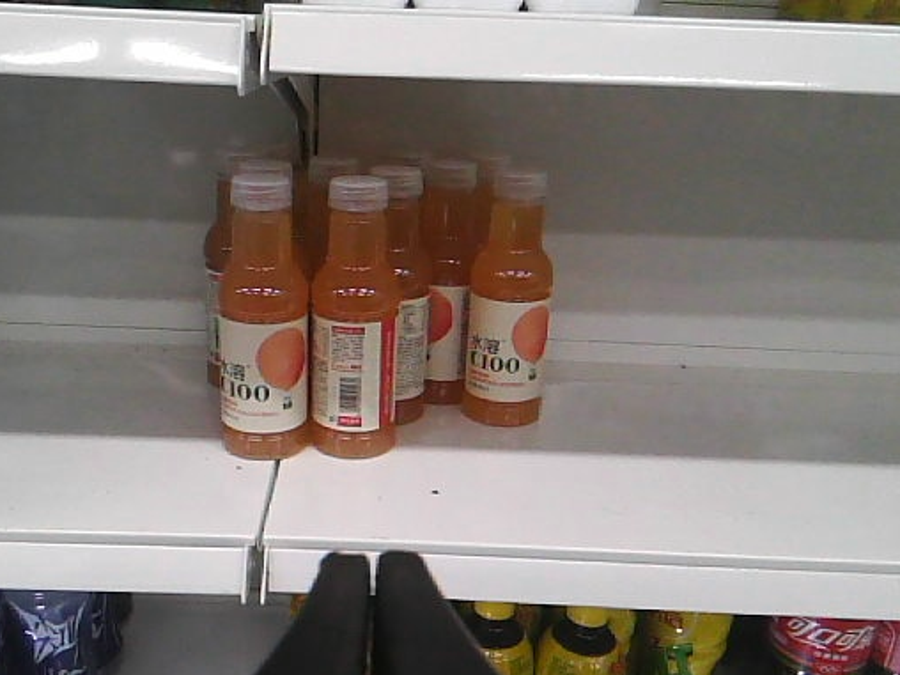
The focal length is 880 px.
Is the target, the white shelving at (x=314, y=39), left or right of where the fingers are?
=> left
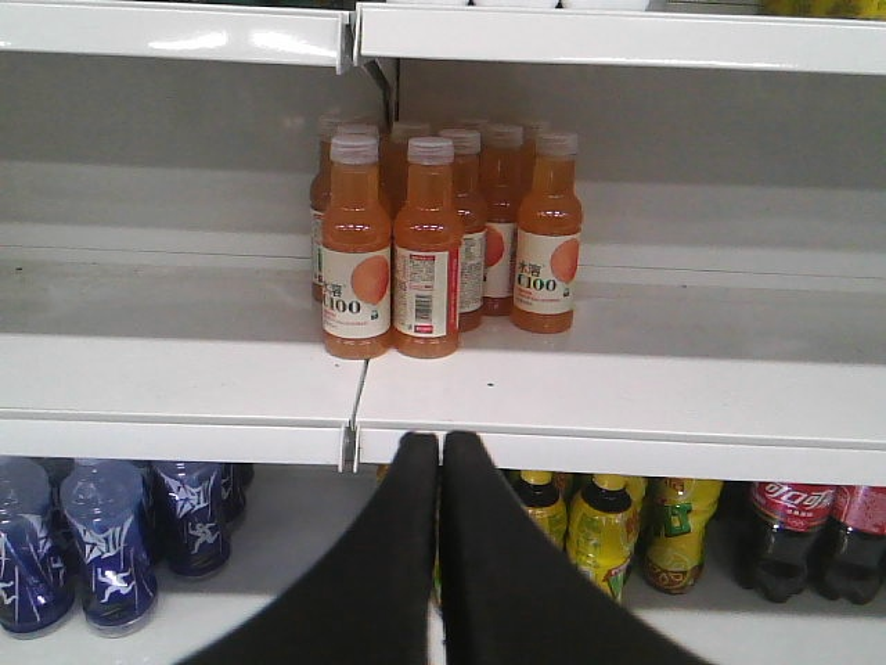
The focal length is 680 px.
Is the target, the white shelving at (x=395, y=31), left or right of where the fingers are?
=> left
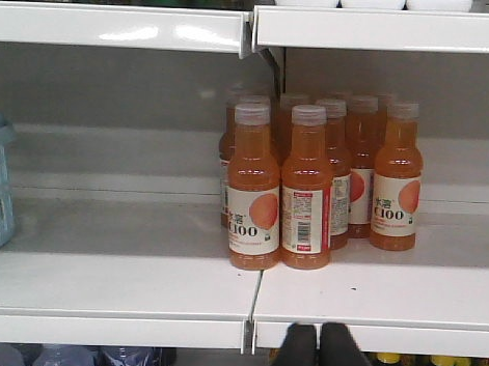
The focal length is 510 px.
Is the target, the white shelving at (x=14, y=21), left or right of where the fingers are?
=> left
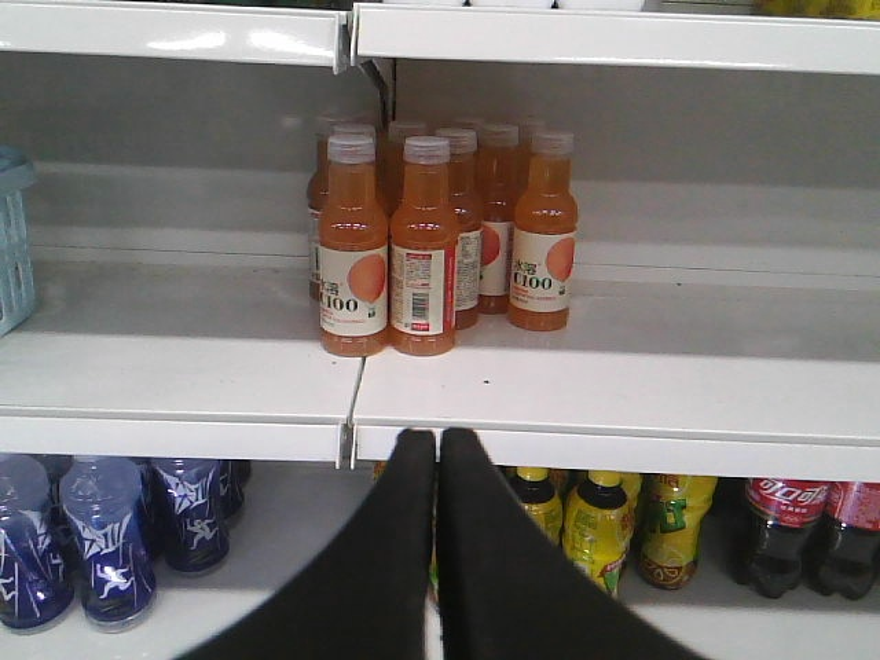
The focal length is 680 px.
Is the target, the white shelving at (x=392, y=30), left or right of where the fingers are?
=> left
